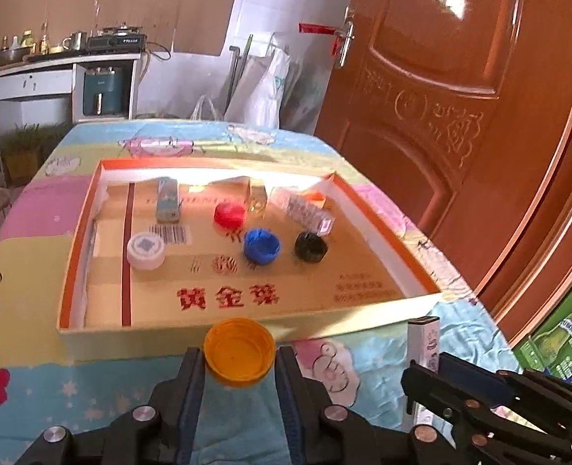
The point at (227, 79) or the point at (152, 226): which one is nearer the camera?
The point at (152, 226)
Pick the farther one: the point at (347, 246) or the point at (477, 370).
The point at (347, 246)
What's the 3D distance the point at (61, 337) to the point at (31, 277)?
9.2cm
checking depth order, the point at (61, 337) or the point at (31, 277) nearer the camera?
The point at (61, 337)
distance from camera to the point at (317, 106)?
151.2cm
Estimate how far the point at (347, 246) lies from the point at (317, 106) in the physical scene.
138.8cm
